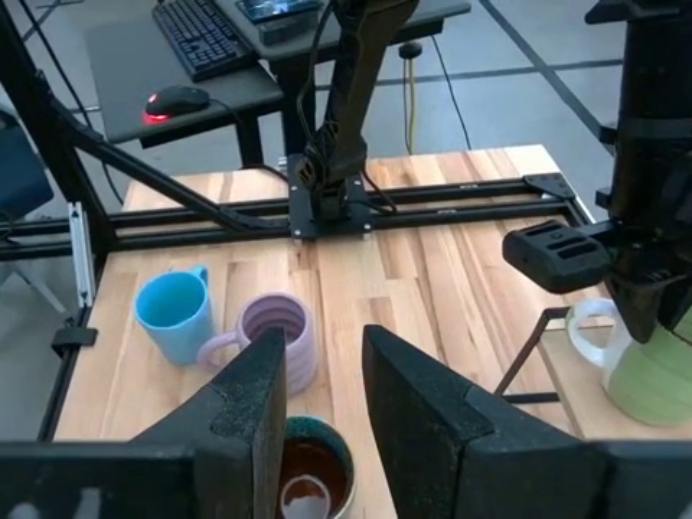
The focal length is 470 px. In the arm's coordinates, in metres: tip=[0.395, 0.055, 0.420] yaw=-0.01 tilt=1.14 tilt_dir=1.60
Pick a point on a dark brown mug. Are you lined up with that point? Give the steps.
Dark brown mug: pixel (310, 469)
Where the gripper would land if lowered straight down: below the image
Gap right in the image ≈ -0.021 m
Gap up in the image ≈ 0.120 m
Image right, in the arm's axes = (cos(yaw), sin(yaw)) = (cos(-0.01), sin(-0.01)) = (1.000, -0.010)
Image up, in the arm's axes = (-sin(yaw), cos(yaw)) = (0.010, 1.000)
Move = gap right × image right + gap up × image up = -0.021 × (1.000, -0.010) + 0.120 × (0.010, 1.000) = (-0.020, 0.120) m
New position = tip + move = (0.395, 0.055) + (-0.020, 0.120) = (0.375, 0.175) m
Length of the move = √((-0.020)² + 0.120²) = 0.122 m
Lined up (within 0.02 m)? 0.122 ≥ 0.02, so no
